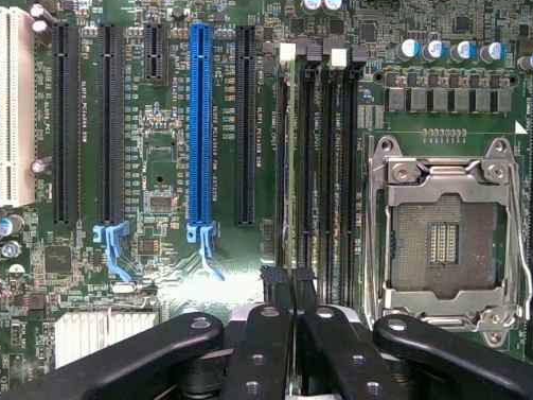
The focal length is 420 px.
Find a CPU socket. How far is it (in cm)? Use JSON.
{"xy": [447, 229], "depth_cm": 19.9}
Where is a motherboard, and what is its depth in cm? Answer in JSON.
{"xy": [156, 177], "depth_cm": 19.5}
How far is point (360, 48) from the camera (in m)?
0.179
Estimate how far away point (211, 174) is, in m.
0.196
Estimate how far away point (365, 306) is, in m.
0.199
